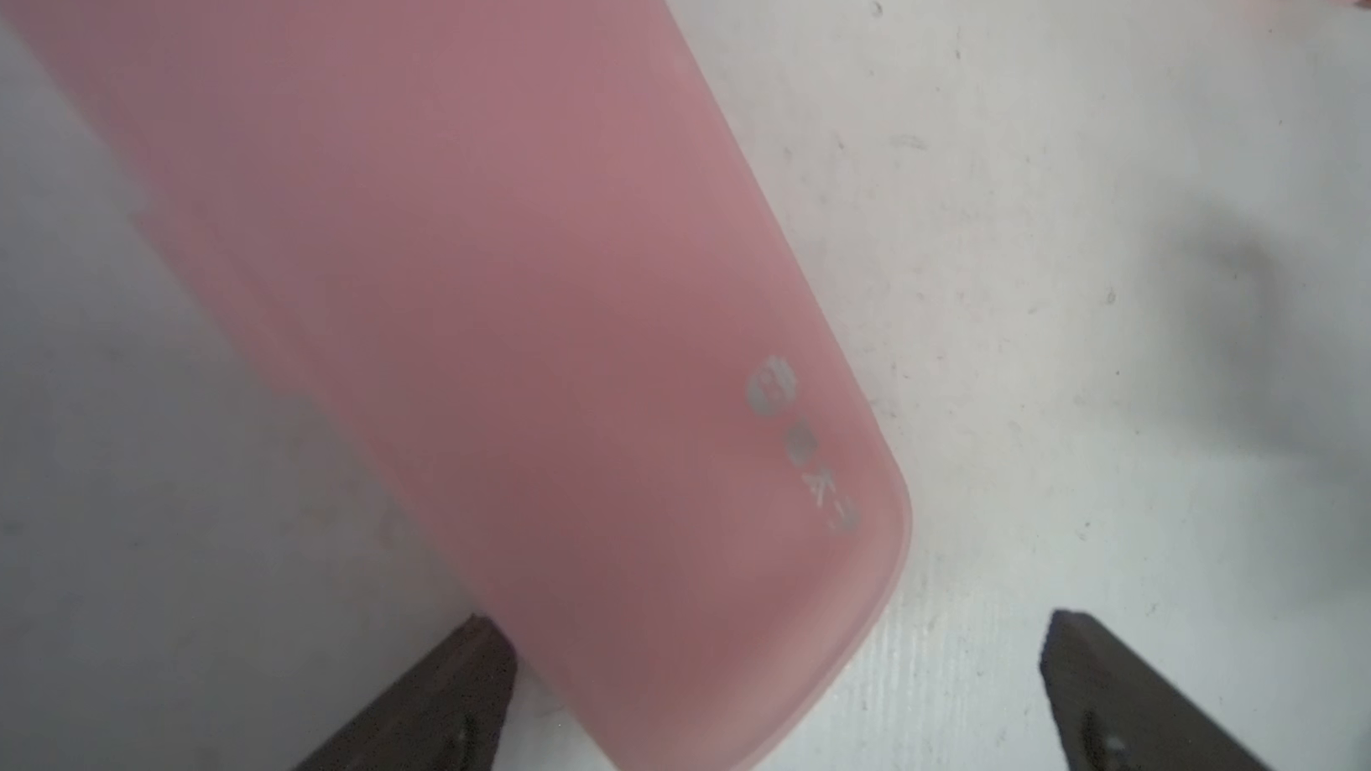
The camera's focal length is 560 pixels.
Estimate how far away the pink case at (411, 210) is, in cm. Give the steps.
True size ≈ 8.9 cm
Edges: (237, 337), (672, 22)
Apparent size = sqrt((672 - 237)^2 + (337 - 22)^2) = 537 px
Depth = focal length * true size / apparent size = 560 * 8.9 / 537 = 9.3 cm
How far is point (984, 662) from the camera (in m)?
0.16
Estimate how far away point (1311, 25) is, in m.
0.28
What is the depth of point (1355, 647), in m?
0.30
